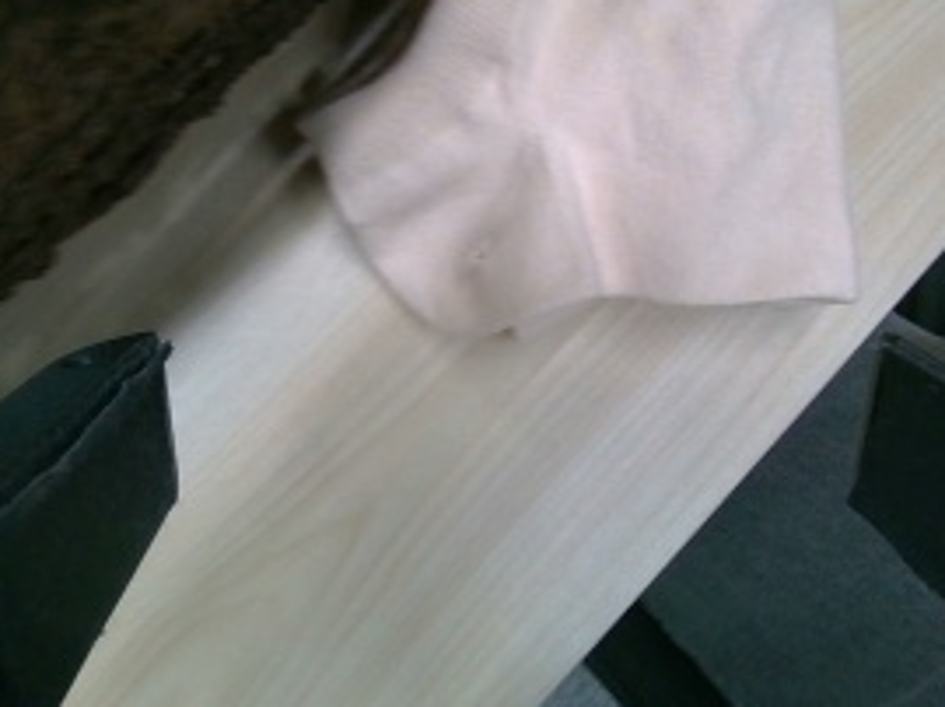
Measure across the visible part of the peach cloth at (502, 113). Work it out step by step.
Physical span ≈ 12.5 cm
Edge pixels: (306, 130), (839, 85)
Span in pixels = √((839 − 306)² + (130 − 85)²) = 535 px
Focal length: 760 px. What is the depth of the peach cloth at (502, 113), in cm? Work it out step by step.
Distance from the camera = focal length × physical span ÷ span in pixels = 760 × 12.5 ÷ 535 = 17.8 cm
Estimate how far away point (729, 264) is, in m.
0.178
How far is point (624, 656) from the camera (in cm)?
36.5
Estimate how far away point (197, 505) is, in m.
0.186
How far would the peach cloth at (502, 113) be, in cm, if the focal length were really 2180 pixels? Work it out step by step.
Distance from the camera = focal length × physical span ÷ span in pixels = 2180 × 12.5 ÷ 535 = 50.9 cm
